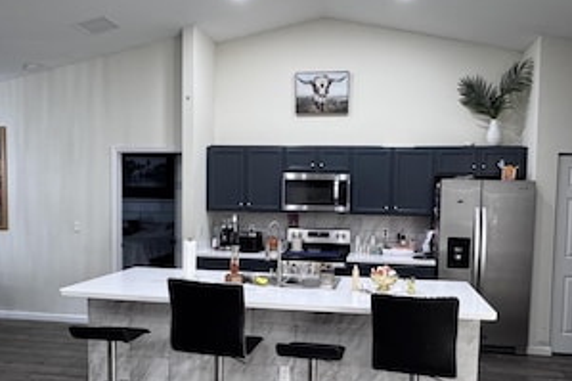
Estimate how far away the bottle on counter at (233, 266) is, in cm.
368.9
